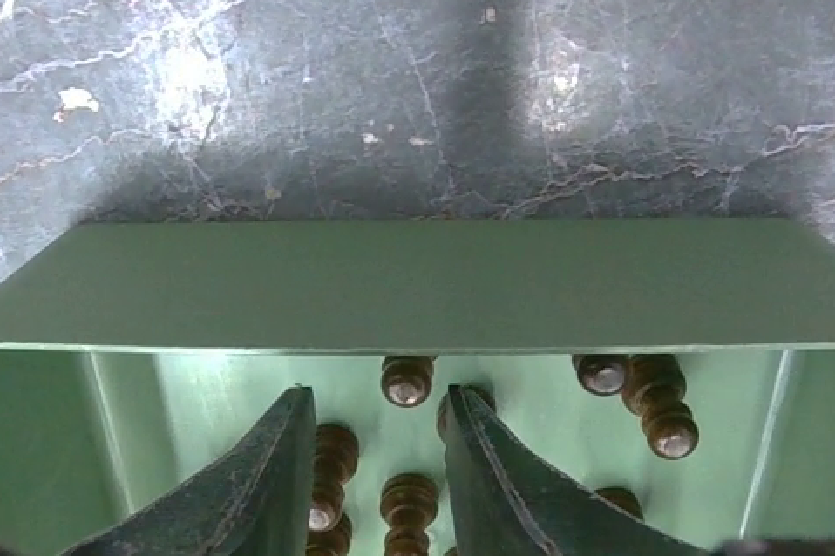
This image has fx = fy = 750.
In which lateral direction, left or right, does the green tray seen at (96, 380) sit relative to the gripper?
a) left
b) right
a
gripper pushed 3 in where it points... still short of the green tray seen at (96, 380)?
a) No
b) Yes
a
